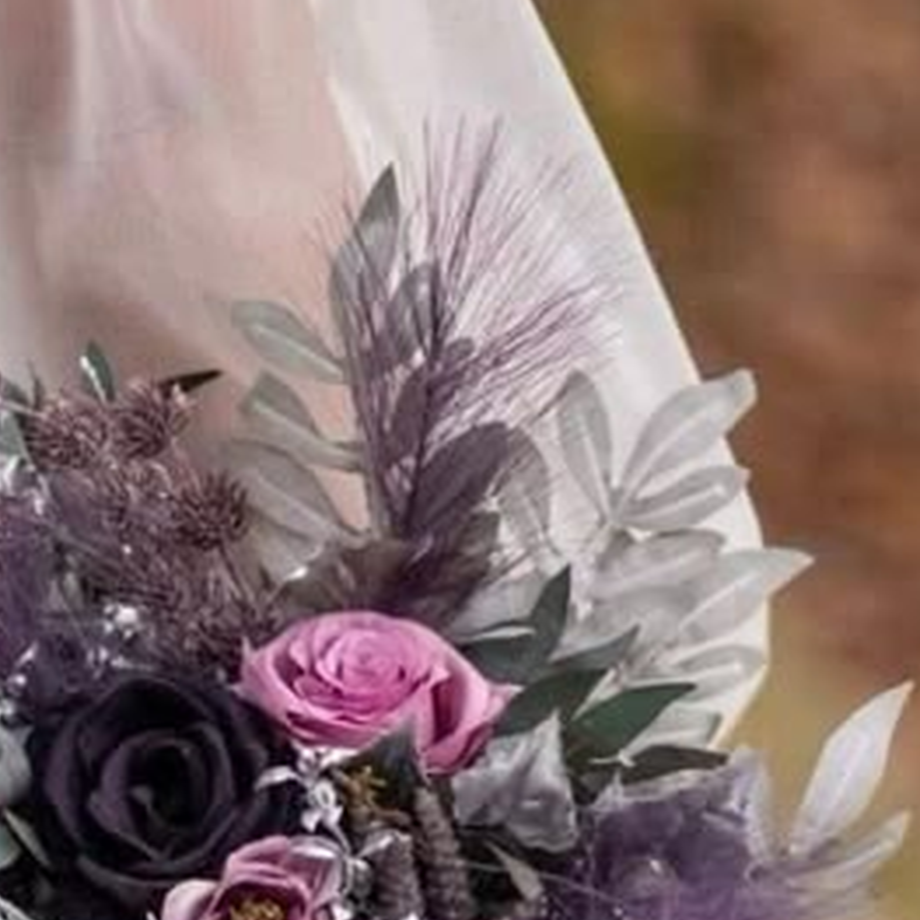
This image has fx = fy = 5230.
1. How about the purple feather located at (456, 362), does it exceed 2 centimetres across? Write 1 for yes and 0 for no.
1
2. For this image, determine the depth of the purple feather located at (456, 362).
approximately 128.3 centimetres
